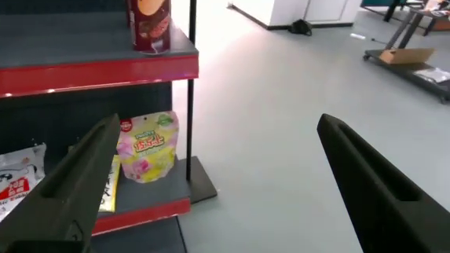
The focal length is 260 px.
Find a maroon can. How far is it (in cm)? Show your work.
Position in the image: (148, 45)
Opposite edges: (130, 22), (170, 21)
Size in the image = √((170 − 130)² + (22 − 21)²) = 40 px
Real size ≈ 6.2 cm
Depth = focal length × real size / size in the image = 260 × 6.2 / 40 = 40.3 cm
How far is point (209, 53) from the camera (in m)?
2.540
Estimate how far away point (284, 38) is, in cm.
302.9
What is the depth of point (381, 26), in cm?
371.6
